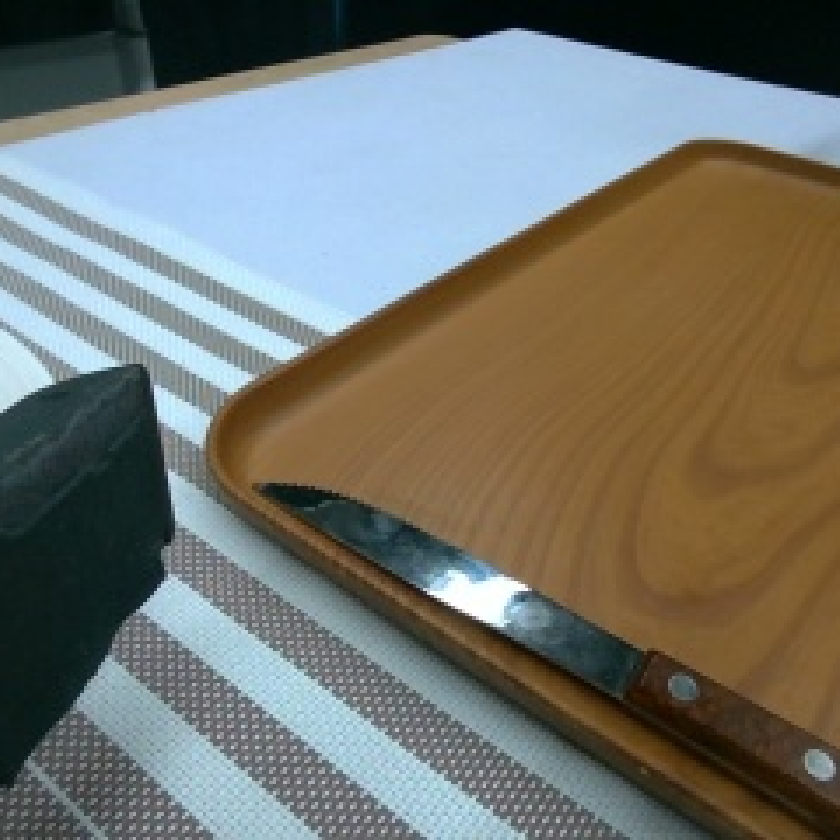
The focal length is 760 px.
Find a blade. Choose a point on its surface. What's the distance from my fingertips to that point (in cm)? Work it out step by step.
Where the fingertips would meet: at (555, 463), depth ≈ 11.2 cm
Blade: at (453, 575), depth ≈ 17.0 cm
Forward = object depth − fingertip depth = 17.0 − 11.2 = 5.8 cm
Right of the fingertips ≈ -1.7 cm
Down from the fingertips ≈ 2.9 cm
Total distance = √(forward² + right² + down²) = √(5.8² + (-1.7)² + 2.9²) = 6.7 cm
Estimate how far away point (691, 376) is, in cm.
25.9
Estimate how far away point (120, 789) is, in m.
0.14
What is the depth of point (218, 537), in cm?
18.6
